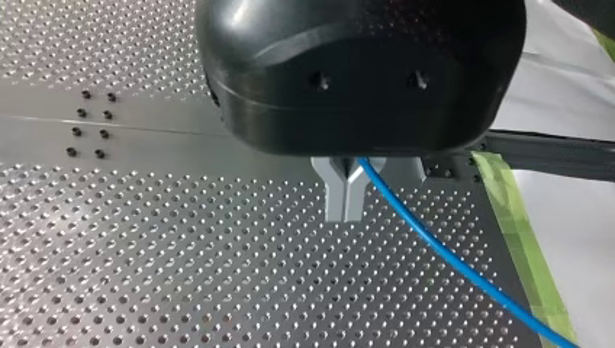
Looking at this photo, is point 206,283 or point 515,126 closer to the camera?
point 206,283

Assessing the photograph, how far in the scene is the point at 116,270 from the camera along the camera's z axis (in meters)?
0.453

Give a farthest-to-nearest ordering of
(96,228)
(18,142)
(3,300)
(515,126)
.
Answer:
(515,126) → (18,142) → (96,228) → (3,300)

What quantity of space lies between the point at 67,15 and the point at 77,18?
1.4 cm

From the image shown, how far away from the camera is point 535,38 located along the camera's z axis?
885 millimetres

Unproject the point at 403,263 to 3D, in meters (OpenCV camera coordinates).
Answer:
(0.111, 0.091, 0.533)

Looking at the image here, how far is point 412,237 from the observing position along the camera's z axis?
557mm

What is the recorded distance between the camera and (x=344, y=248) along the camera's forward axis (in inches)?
20.71

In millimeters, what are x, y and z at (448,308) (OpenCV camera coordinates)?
(158, 140, 513)

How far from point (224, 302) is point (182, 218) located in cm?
10.9

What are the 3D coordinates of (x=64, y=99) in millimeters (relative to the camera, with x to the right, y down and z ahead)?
(-308, -110, 549)

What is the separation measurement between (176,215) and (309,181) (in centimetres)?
16.9

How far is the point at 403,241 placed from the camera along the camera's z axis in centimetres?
55.1

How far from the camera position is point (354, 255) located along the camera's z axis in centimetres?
52.4

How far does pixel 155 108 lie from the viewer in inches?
22.59

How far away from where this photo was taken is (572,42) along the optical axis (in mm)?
909

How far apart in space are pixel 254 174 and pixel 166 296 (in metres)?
0.181

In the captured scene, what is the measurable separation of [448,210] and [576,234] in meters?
0.195

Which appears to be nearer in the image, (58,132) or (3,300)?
(3,300)

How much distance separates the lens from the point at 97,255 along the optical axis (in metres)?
0.454

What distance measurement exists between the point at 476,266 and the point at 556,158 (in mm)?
275

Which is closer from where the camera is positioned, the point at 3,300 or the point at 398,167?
the point at 3,300

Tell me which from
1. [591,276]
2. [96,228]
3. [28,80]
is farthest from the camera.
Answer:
[591,276]
